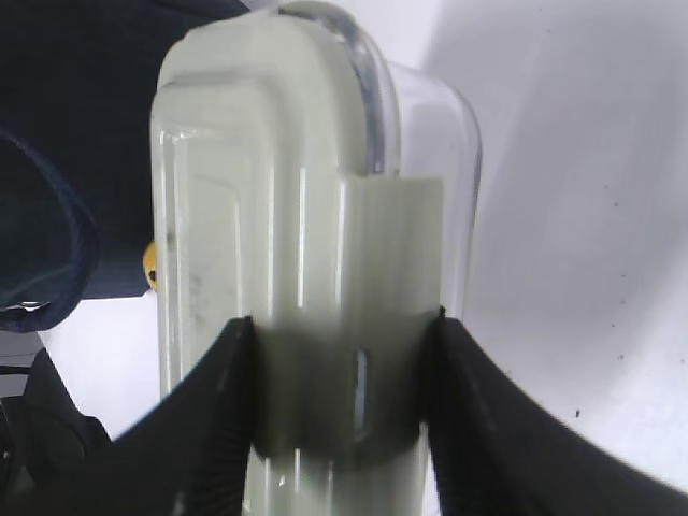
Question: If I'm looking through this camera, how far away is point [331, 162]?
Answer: 9.2 centimetres or so.

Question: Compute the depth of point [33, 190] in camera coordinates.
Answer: I'd estimate 28.7 centimetres.

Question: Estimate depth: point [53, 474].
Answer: Roughly 57.5 centimetres.

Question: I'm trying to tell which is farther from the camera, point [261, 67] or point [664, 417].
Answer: Point [664, 417] is farther.

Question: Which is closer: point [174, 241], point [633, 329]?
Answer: Point [174, 241] is closest.

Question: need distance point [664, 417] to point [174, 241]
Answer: Estimated: 15.6 centimetres.

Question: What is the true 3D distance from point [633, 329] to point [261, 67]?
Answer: Around 14.2 centimetres.

